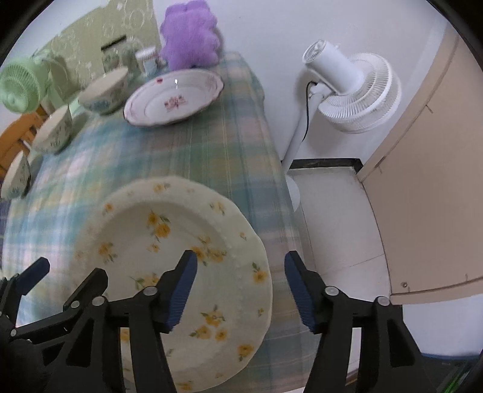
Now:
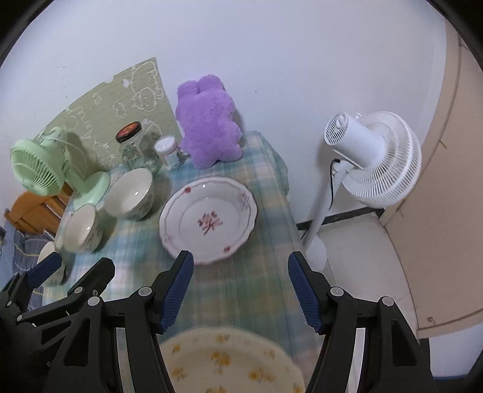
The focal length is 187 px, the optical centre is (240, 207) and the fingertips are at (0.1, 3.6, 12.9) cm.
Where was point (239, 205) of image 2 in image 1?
[207, 87]
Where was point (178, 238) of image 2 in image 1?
[142, 114]
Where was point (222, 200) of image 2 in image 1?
[191, 87]
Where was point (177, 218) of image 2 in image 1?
[144, 102]
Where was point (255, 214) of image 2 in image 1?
[221, 88]
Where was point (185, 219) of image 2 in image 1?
[152, 103]
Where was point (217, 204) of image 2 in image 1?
[186, 90]
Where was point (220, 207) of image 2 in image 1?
[188, 92]
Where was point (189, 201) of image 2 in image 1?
[159, 89]
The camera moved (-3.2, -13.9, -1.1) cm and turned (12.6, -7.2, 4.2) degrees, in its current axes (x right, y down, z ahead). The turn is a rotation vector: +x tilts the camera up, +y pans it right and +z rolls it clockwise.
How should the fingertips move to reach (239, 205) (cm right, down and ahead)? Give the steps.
In image 1: (207, 87)
Lens distortion: too large to triangulate
Estimated depth ≈ 33.7 cm
Right of the camera = (x - centre x) * depth / focal length = (239 - 240) * 33.7 / 187 = -0.2 cm
Down from the camera = (y - centre y) * depth / focal length = (205 - 207) * 33.7 / 187 = -0.4 cm
From the fingertips = (right, down, depth) - fingertips = (-0.2, -0.4, 33.7) - (0.1, 3.6, 12.9) = (-0.3, -4.0, 20.8) cm
Would closing now pinch that exact spot? no
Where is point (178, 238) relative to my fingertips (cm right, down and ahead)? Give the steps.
In image 1: (142, 114)
Lens distortion: too large to triangulate
Estimated depth ≈ 31.6 cm
Right of the camera ≈ -11.0 cm
Down from the camera ≈ 5.5 cm
From the fingertips = (right, down, depth) - fingertips = (-11.0, 5.5, 31.6) - (0.1, 3.6, 12.9) = (-11.1, 1.9, 18.7) cm
Would closing now pinch that exact spot? no
